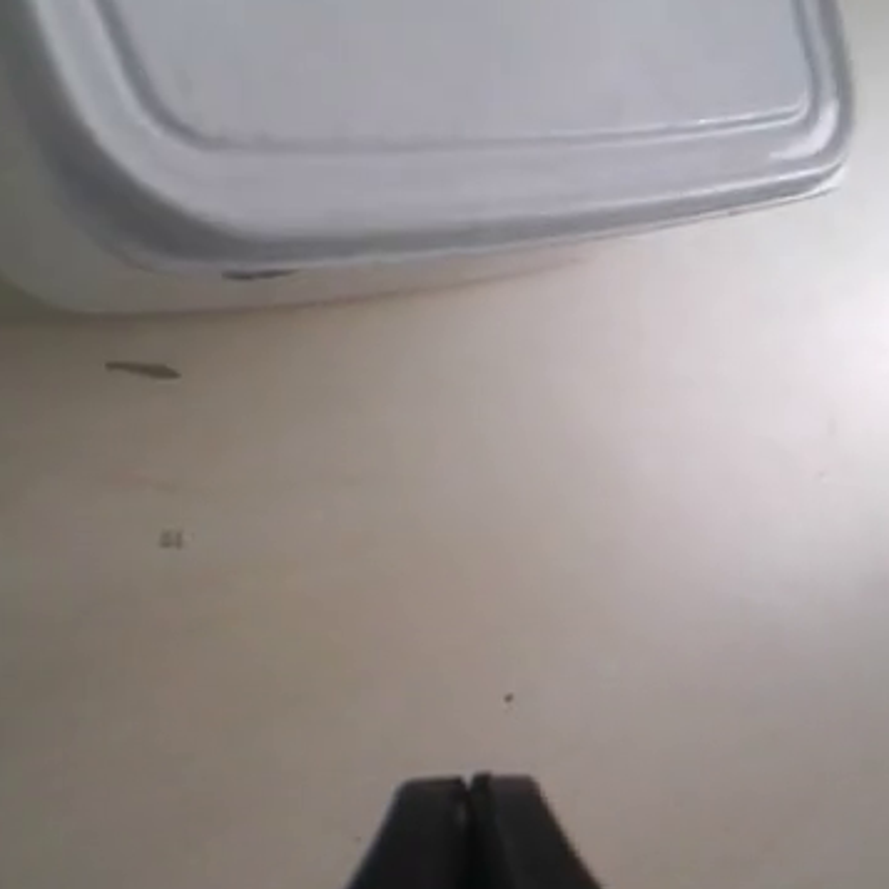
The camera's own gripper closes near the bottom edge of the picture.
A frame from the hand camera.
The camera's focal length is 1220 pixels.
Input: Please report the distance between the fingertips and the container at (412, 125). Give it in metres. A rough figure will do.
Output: about 0.12 metres
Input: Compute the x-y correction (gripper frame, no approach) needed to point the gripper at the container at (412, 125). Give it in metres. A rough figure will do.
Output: left by 0.01 metres, then up by 0.07 metres
